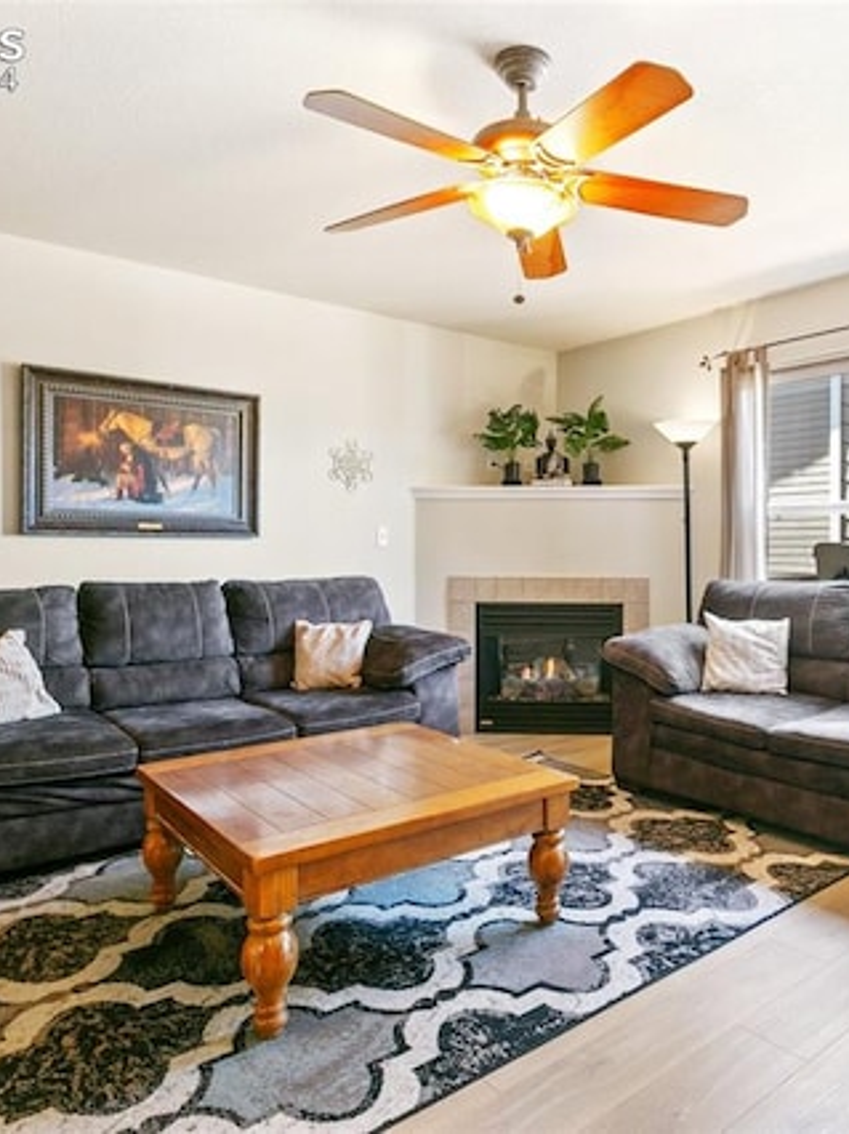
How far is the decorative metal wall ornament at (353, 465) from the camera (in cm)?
477.3
